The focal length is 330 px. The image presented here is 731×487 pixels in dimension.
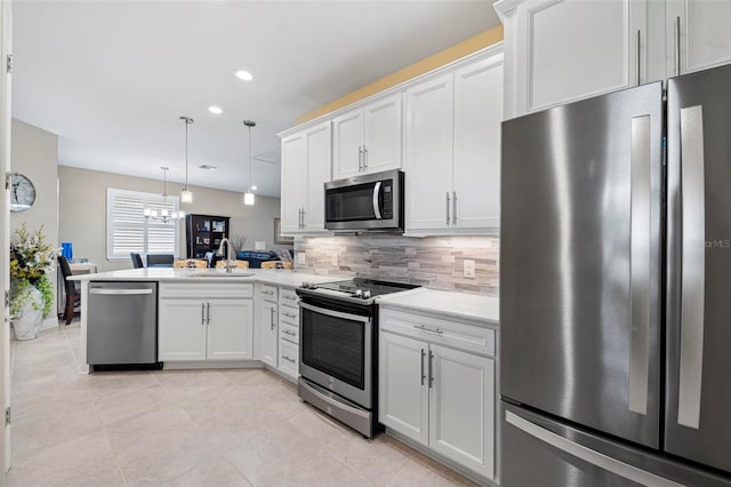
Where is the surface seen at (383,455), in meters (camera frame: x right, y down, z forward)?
(0.11, 1.29, 2.01)

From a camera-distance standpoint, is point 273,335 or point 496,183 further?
point 273,335

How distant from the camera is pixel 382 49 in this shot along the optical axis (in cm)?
257

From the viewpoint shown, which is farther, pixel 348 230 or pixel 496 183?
pixel 348 230

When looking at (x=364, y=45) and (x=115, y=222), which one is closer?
(x=364, y=45)

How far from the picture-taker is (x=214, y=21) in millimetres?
2250

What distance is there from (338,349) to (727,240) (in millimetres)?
2007

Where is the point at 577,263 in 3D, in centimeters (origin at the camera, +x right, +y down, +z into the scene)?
(73, 7, 114)

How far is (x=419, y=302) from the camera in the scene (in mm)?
2043

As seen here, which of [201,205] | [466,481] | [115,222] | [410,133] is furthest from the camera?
[201,205]

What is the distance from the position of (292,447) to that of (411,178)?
1.97m

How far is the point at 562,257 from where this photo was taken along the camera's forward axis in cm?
118

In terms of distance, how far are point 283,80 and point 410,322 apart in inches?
97.6

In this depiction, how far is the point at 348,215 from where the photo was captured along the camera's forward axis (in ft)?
9.11

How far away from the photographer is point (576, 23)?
1342 mm

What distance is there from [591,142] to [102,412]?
343 centimetres

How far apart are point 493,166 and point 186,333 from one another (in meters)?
3.11

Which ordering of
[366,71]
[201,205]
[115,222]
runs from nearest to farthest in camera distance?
[366,71] → [115,222] → [201,205]

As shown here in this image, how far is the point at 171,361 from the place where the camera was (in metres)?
3.27

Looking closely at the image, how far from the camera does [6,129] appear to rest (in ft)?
5.44

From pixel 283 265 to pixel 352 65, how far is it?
3.02 meters

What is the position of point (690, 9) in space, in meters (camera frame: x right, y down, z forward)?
(1.09, -0.78, 1.11)

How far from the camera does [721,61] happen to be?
3.47ft
